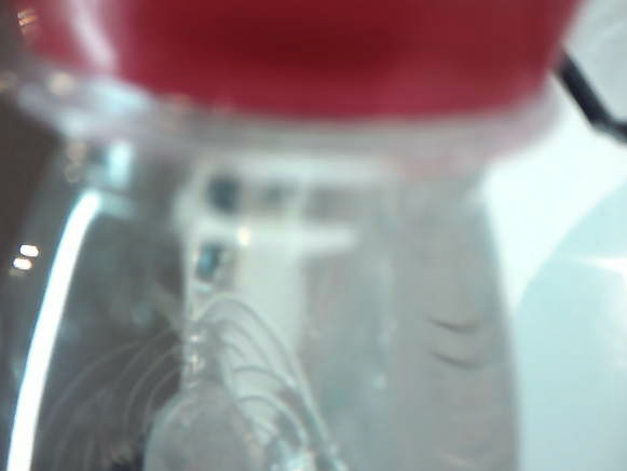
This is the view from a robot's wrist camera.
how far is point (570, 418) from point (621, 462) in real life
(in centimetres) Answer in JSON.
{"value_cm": 2.1}
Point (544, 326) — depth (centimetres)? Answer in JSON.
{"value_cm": 18.8}
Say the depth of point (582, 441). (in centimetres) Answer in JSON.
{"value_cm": 18.1}
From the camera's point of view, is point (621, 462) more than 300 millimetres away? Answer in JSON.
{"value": false}
